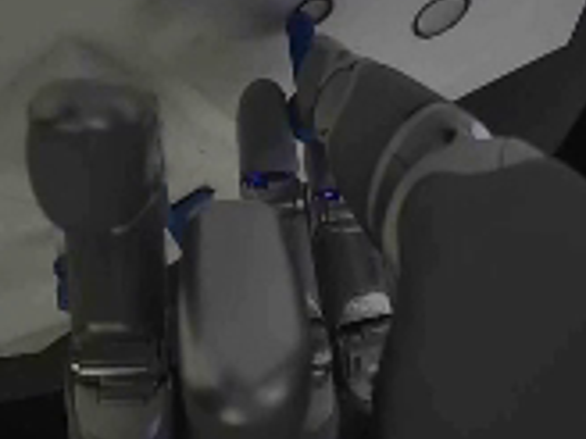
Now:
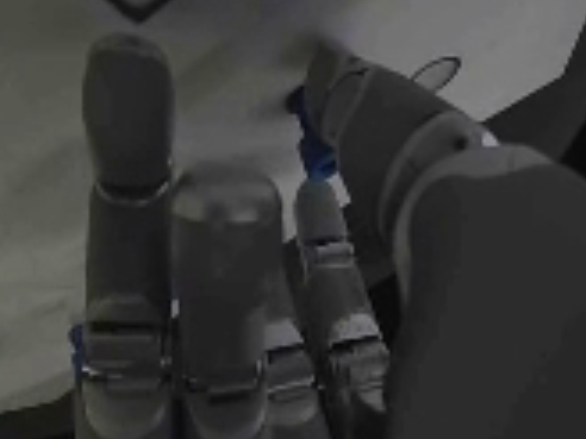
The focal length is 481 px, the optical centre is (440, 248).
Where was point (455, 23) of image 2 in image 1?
out of view
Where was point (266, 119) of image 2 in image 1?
[269, 35]
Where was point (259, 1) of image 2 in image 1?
out of view
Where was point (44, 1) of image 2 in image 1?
out of view
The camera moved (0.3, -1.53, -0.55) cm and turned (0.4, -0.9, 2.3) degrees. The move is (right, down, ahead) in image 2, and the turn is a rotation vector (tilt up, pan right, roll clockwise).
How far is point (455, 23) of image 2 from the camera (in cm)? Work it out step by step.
Same point in image 1: out of view, so can't triangulate
Estimated depth: about 14.4 cm
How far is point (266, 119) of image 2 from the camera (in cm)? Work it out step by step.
Same point in image 1: (269, 35)
Lens distortion: too large to triangulate
Estimated depth: about 13.3 cm
